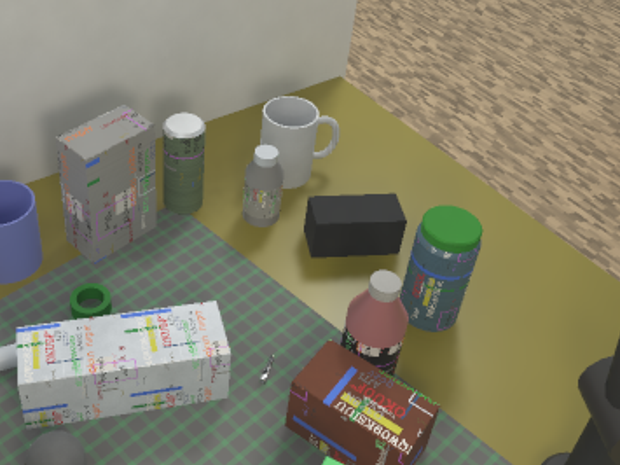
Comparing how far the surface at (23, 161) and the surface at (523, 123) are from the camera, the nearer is the surface at (23, 161).
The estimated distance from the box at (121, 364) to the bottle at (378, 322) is 0.254 metres.
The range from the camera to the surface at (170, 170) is 1.021 metres.
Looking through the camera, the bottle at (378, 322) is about 0.812 metres away.
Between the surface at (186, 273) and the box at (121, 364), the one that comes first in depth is the box at (121, 364).
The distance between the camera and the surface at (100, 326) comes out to 0.826 metres.
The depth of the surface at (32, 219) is 0.921 metres.
